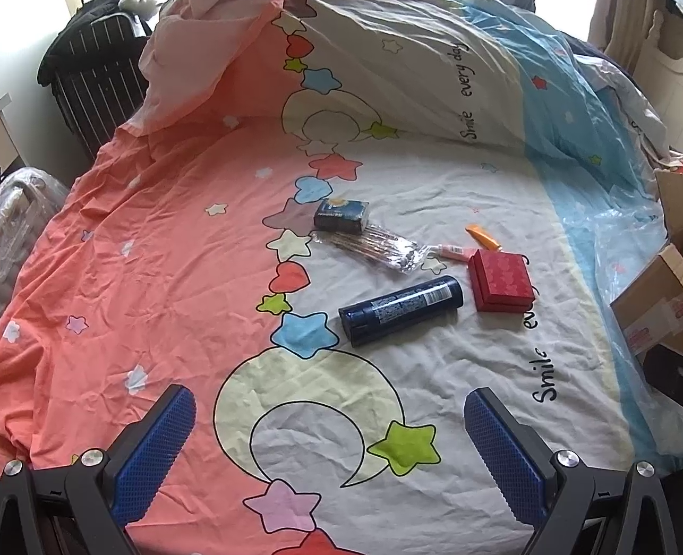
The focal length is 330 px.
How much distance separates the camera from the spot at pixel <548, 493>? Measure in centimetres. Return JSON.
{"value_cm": 5.6}
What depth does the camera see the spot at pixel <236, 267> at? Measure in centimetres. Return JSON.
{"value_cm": 39.1}
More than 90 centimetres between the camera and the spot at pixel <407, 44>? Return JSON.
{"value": false}
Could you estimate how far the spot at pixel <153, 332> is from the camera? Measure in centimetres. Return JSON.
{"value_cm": 33.5}
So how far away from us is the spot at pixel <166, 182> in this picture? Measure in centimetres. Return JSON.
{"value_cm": 47.9}
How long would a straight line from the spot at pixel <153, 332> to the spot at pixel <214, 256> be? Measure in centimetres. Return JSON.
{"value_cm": 12.5}
